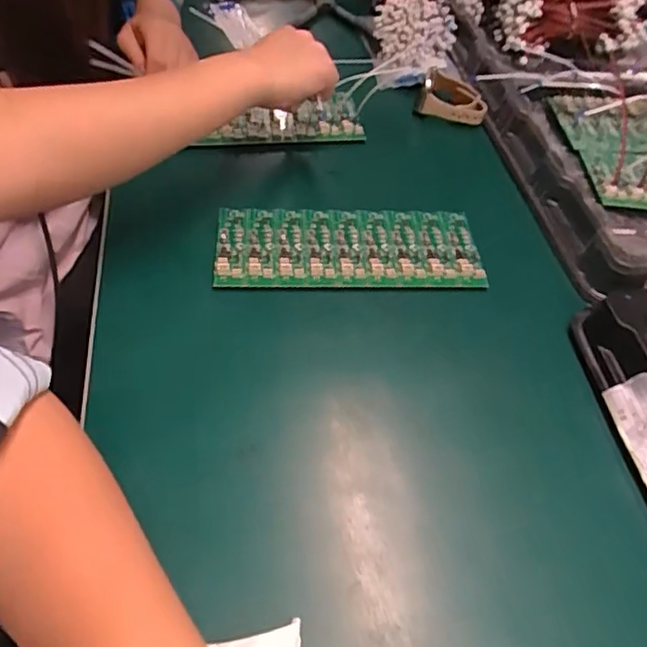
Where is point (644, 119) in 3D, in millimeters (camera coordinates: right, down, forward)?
(312, -198, 562)

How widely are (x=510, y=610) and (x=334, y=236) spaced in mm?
270

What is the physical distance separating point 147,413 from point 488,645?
24.5 centimetres

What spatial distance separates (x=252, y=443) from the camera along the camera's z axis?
1.119ft

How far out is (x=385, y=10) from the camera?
0.63 metres

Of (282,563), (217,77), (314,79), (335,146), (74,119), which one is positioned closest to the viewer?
(282,563)

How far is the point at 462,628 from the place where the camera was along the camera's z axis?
281 millimetres

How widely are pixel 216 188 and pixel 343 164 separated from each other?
12.0 centimetres

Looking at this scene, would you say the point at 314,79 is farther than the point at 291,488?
Yes

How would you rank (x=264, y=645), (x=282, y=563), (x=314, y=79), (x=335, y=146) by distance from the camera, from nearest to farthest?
(x=264, y=645) → (x=282, y=563) → (x=314, y=79) → (x=335, y=146)

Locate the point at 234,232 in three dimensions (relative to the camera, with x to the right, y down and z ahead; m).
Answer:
(-0.066, -0.068, 0.433)

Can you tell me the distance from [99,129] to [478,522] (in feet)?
1.03

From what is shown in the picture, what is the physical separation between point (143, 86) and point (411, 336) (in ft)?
0.77

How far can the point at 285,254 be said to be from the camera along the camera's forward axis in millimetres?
423

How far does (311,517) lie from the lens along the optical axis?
30.9cm

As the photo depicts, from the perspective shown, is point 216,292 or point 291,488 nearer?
point 291,488

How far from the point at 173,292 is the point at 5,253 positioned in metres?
0.21

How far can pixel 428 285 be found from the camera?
0.42 metres

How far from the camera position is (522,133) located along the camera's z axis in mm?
522

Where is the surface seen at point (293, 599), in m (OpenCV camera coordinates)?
(-0.015, 0.133, 0.280)

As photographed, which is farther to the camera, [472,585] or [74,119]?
[74,119]

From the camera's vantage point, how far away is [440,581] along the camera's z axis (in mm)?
294

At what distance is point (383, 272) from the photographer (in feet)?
1.37
